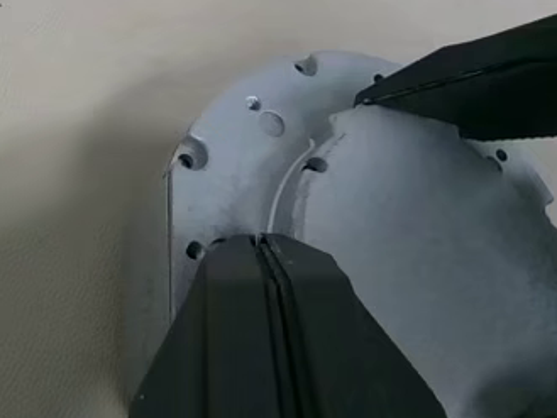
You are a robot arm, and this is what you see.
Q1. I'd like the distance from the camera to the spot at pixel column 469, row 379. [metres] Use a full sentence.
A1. From where the picture was taken, the spot at pixel column 469, row 379 is about 0.115m away.

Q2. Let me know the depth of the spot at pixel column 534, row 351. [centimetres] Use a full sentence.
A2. In camera coordinates, the spot at pixel column 534, row 351 has a depth of 12.4cm.

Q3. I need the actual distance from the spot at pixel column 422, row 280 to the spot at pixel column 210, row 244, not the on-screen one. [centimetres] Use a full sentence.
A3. A straight line from the spot at pixel column 422, row 280 to the spot at pixel column 210, row 244 would be 3.8cm long.

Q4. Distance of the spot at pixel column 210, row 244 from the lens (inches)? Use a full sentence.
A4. Measured from the camera, the spot at pixel column 210, row 244 is 4.0in away.

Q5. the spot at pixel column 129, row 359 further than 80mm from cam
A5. Yep

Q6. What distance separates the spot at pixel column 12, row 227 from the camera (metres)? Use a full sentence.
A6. Relative to the camera, the spot at pixel column 12, row 227 sits at a depth of 0.117m.

